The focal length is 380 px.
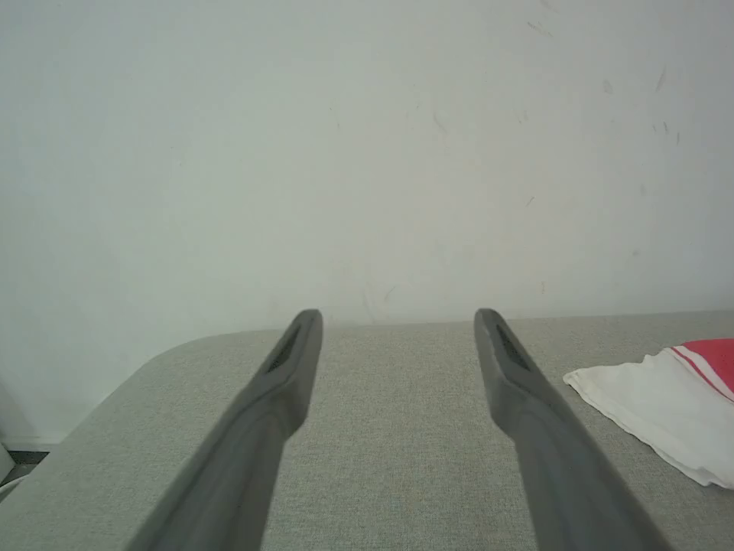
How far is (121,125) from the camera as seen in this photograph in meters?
0.496

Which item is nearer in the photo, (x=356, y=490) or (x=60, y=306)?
(x=356, y=490)

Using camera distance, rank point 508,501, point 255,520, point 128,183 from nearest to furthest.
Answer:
point 255,520, point 508,501, point 128,183

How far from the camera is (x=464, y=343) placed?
1.309 feet

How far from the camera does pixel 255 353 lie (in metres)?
0.460

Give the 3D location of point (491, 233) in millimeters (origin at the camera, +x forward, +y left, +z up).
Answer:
(500, -169, 58)

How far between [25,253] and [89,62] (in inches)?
12.34

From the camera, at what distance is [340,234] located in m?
0.530

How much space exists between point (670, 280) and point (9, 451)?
1288 mm

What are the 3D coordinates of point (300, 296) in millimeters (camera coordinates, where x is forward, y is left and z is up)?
(584, 99, -32)

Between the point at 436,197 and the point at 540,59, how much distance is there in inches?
7.83

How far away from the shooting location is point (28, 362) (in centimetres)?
70.6

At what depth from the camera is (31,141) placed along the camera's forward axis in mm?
518

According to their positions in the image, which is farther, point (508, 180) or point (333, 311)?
point (333, 311)

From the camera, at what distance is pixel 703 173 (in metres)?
0.424

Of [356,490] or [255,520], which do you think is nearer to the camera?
[255,520]

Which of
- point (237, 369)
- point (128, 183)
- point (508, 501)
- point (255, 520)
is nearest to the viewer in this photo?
point (255, 520)

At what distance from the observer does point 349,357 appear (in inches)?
16.11

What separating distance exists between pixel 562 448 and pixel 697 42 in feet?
1.777

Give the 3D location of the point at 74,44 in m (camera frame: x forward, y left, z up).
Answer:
(0.458, 0.346, 0.273)

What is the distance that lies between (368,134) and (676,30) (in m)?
0.369

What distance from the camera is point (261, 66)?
1.455 feet

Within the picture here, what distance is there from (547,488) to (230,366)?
0.426m
